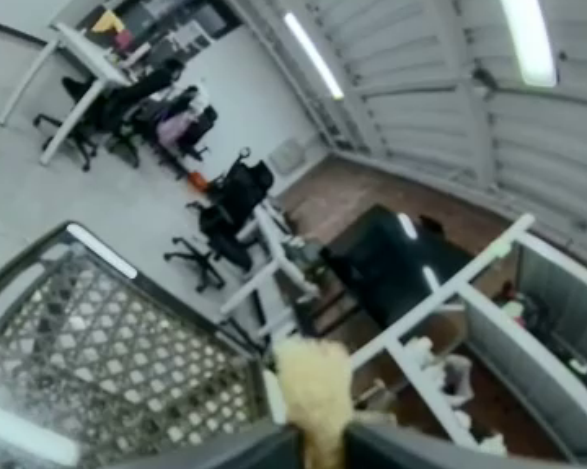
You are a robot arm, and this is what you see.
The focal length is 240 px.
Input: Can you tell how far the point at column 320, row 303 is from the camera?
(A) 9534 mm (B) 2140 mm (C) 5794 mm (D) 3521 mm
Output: B
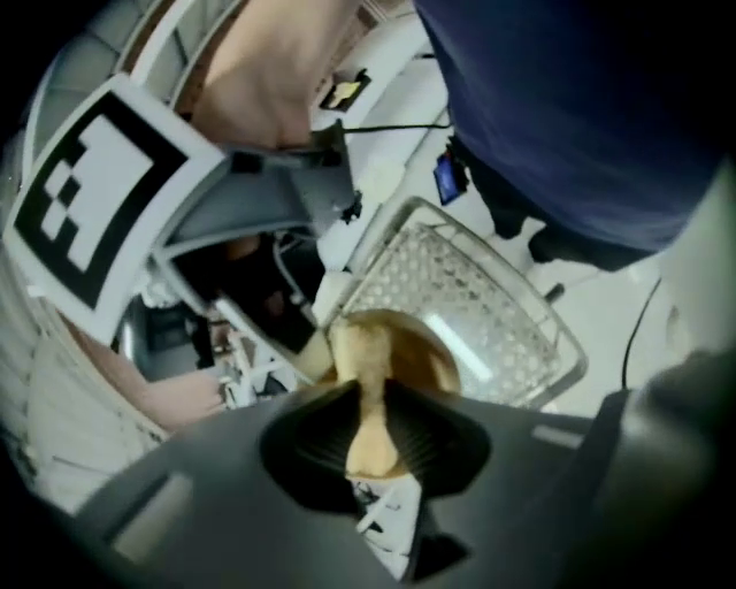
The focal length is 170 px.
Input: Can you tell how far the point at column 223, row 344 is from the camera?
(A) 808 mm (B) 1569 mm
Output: B
